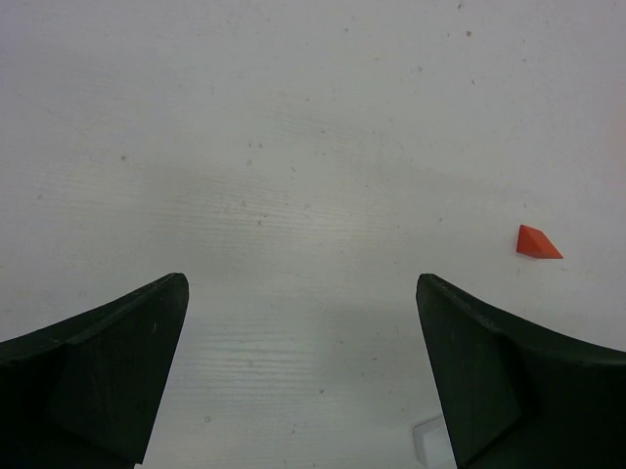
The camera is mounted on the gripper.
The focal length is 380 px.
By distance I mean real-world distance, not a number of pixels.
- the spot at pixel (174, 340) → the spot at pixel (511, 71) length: 402 mm
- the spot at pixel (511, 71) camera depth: 381 mm
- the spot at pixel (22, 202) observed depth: 238 mm
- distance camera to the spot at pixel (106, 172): 255 mm
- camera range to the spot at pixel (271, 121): 295 mm
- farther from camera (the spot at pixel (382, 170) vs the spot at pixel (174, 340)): The spot at pixel (382, 170)
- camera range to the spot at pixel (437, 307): 125 mm
